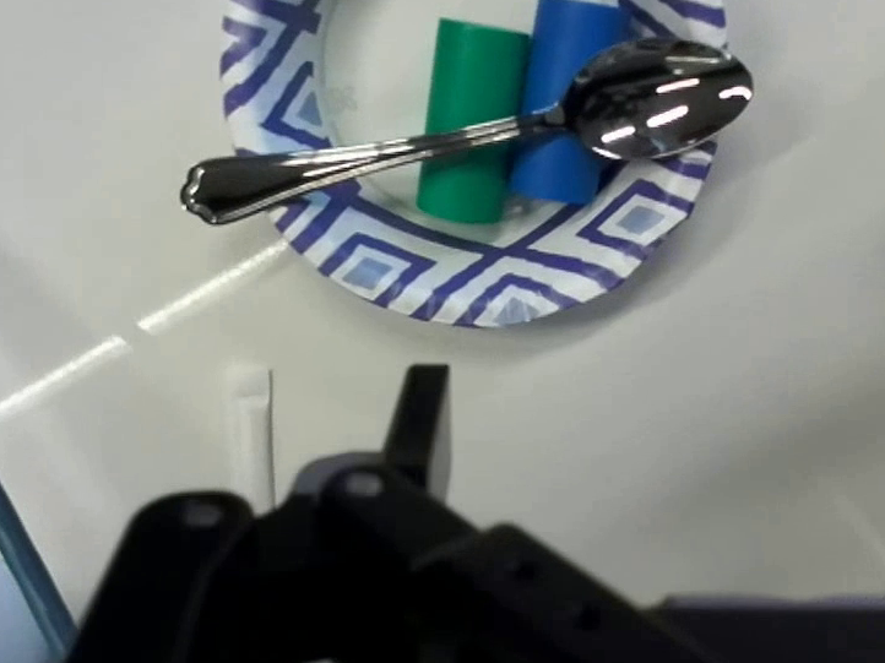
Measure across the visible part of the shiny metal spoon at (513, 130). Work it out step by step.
True span ~ 16.9 cm
Endpoints: (187, 208), (750, 75)
Span in the image = sqrt((750 - 187)**2 + (208 - 75)**2) = 578 px
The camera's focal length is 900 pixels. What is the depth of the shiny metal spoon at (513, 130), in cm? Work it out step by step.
Distance = focal length * true span / span in the image = 900 * 16.9 / 578 = 26.3 cm
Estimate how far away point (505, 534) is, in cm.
9.8
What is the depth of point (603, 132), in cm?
26.4
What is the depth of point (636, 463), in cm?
34.6
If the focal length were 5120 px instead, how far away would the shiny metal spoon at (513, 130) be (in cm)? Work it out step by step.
Distance = focal length * true span / span in the image = 5120 * 16.9 / 578 = 149.7 cm
